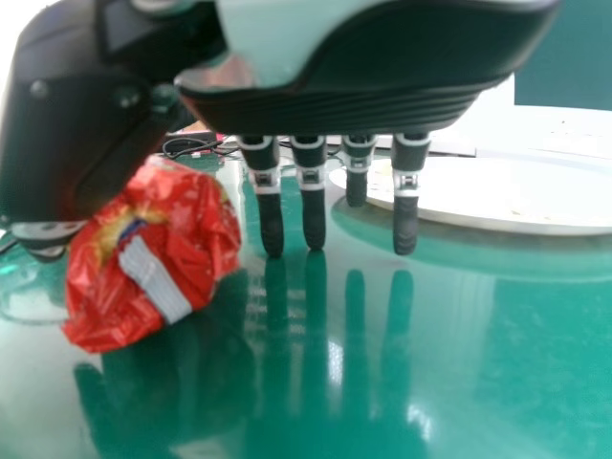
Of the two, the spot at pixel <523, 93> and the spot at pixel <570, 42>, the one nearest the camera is the spot at pixel <570, 42>.
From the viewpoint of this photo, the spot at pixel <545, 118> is 52 cm away.
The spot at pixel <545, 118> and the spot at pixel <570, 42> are 14 cm apart.
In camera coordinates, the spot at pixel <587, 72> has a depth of 45 cm.
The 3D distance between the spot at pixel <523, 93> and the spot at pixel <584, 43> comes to 15 cm.
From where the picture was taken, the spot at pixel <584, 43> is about 44 cm away.
